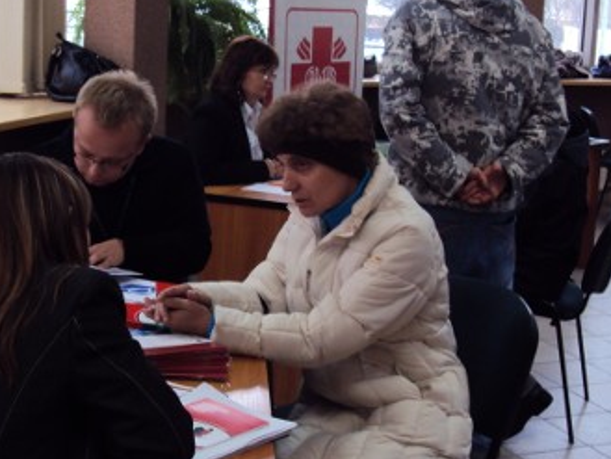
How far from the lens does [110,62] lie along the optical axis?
5.53 m

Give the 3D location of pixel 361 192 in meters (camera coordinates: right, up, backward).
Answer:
(0.11, 0.07, -2.39)

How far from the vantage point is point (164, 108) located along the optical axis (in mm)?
5923

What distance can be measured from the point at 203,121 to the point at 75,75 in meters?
0.77

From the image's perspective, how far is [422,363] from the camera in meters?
2.33

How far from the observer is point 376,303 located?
2262 mm

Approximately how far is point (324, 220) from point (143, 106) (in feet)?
2.42

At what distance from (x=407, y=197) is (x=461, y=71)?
124cm

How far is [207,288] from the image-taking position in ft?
8.31

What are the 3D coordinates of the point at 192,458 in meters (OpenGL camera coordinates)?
(-0.17, -0.35, -1.79)

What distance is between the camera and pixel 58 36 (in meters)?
5.65

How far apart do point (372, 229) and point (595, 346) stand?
11.5 feet

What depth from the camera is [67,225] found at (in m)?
1.76

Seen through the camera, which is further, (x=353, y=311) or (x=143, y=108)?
(x=143, y=108)

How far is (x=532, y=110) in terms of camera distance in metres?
3.67

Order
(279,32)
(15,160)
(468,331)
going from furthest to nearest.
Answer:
(279,32) > (468,331) > (15,160)

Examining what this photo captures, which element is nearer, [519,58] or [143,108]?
[143,108]

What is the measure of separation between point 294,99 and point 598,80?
7451 millimetres

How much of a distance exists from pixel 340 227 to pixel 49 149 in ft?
3.95

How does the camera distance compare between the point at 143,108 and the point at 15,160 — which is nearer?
the point at 15,160

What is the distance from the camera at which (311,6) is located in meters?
6.24

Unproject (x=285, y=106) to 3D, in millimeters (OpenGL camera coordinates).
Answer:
(-41, 246, -2383)

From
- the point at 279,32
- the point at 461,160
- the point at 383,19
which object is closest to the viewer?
the point at 461,160
